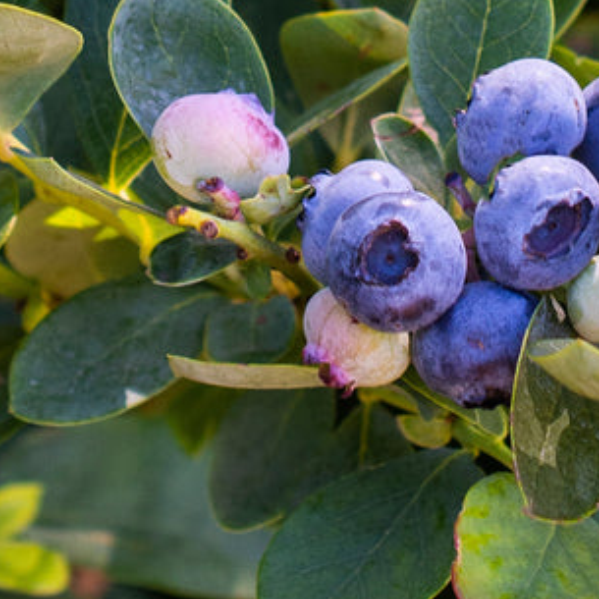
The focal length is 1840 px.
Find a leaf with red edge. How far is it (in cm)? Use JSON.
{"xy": [537, 568], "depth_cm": 19.8}
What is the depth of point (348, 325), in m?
0.191
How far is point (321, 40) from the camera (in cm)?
23.2
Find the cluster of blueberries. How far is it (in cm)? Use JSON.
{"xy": [519, 222], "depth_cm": 18.5}
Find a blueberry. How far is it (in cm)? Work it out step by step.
Position in the image: (217, 146)
Opposite edges: (152, 144), (287, 146)
Apparent size = √((287 − 152)² + (146 − 144)²) = 135 px
Real size ≈ 1.4 cm
Depth = focal length × real size / apparent size = 1840 × 1.4 / 135 = 19.1 cm
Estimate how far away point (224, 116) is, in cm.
19.4
